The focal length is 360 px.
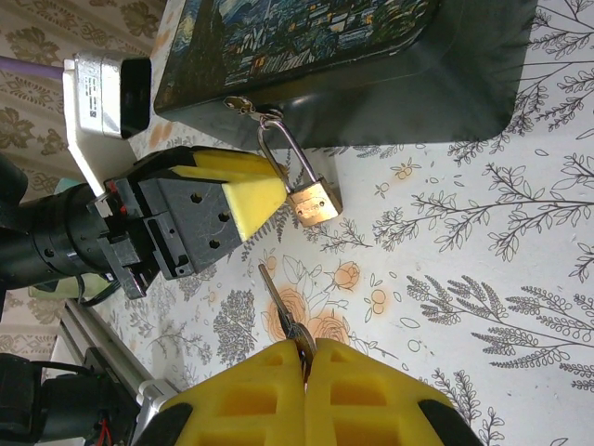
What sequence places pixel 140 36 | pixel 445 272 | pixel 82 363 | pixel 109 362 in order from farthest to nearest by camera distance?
pixel 140 36 → pixel 82 363 → pixel 109 362 → pixel 445 272

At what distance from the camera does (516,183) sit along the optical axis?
0.538 feet

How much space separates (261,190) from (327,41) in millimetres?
87

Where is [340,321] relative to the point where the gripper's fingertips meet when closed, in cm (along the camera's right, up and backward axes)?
(2.3, -2.4, -12.3)

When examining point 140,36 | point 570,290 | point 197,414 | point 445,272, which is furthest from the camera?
point 140,36

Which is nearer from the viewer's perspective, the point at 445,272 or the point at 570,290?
the point at 570,290

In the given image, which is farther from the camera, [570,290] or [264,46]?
[264,46]

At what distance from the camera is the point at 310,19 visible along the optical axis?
0.161m

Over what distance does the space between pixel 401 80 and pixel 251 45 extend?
96 mm

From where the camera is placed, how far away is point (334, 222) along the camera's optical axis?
0.238m

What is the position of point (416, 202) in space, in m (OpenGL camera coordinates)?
(0.064, 0.011, -0.199)

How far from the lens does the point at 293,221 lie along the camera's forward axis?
0.267 m

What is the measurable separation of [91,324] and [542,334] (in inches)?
22.68

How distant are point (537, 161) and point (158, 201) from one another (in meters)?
0.186

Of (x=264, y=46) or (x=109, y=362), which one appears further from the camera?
(x=109, y=362)

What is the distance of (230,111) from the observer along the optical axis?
0.745 ft

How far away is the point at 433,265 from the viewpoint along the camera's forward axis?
183mm

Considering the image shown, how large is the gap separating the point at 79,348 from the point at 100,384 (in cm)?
17.7

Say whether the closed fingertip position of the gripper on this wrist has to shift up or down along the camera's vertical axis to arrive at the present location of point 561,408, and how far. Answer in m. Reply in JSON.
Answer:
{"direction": "down", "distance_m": 0.034}

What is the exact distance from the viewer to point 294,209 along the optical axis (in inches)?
9.42

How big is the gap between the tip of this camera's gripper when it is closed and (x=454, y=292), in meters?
0.108

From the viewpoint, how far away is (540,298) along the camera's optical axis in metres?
0.147

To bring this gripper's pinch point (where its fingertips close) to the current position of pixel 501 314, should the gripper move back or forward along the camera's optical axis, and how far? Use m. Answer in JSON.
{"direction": "forward", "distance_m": 0.063}

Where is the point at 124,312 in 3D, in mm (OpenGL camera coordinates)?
(-221, -113, -454)

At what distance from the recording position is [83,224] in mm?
214

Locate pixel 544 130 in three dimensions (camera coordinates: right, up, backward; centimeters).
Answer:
(11.0, 4.1, -16.1)

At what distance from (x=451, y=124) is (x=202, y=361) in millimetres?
264
